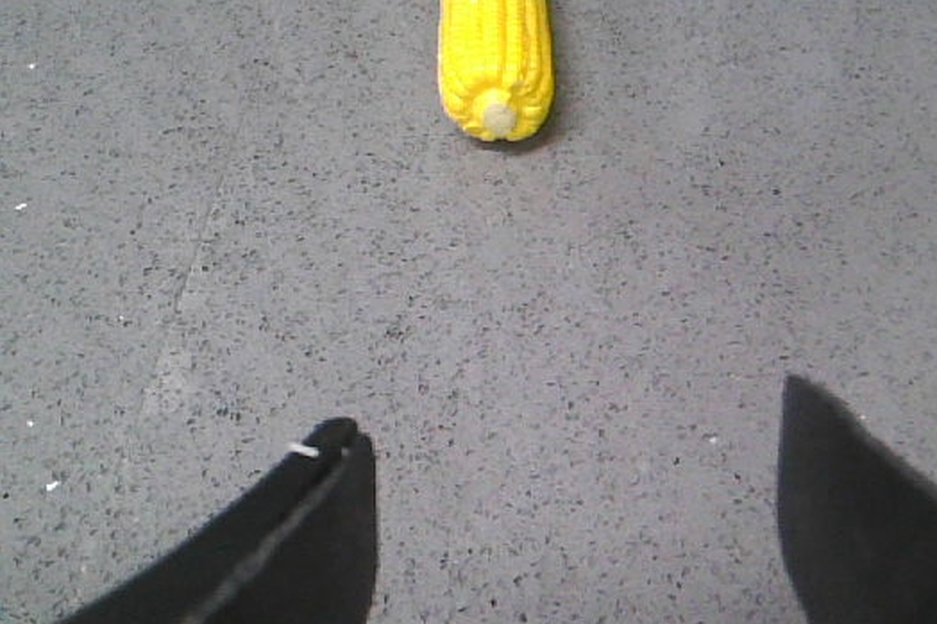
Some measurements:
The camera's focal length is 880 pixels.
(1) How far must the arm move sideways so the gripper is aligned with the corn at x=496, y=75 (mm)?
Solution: 33 mm to the left.
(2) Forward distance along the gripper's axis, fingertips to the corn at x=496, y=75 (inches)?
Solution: Approx. 10.2 in.
